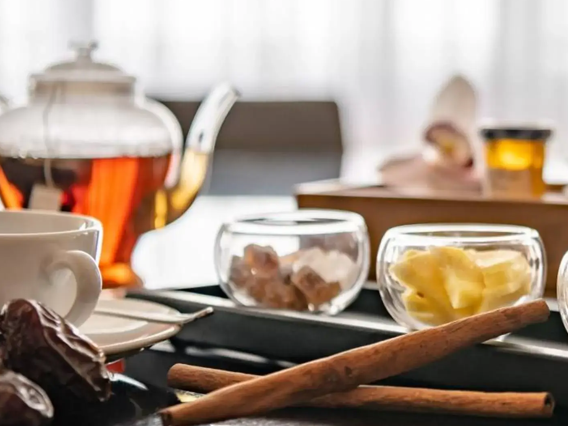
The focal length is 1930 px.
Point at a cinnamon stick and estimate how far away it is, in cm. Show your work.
Location: (350, 369)
Endpoints: (164, 423), (547, 307)
Span in pixels = √((547 - 164)² + (423 - 307)²) = 400 px
True span ≈ 16.6 cm
Depth = focal length × true span / span in pixels = 1930 × 16.6 / 400 = 80.1 cm
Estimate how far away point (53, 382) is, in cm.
78.3
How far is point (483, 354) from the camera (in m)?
0.83
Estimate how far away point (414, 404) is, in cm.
80.5
